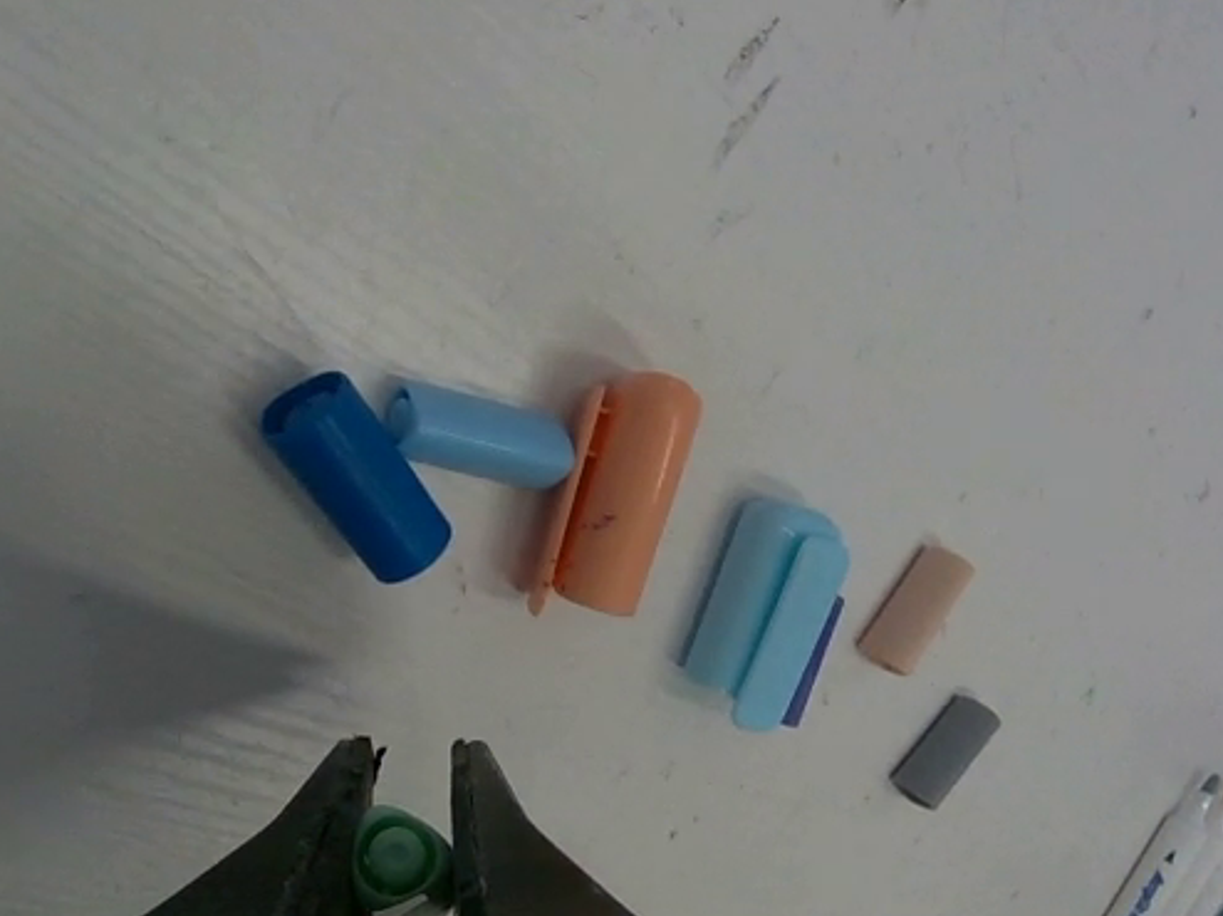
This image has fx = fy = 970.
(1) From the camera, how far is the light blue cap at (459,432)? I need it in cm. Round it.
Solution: 15 cm.
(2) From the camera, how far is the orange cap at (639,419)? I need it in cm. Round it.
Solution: 16 cm.
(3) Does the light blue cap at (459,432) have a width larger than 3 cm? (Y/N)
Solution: N.
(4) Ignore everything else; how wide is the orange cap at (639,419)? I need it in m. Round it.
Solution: 0.02 m.
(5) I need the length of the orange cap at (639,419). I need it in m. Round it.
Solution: 0.04 m.
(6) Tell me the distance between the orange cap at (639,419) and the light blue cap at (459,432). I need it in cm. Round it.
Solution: 3 cm.
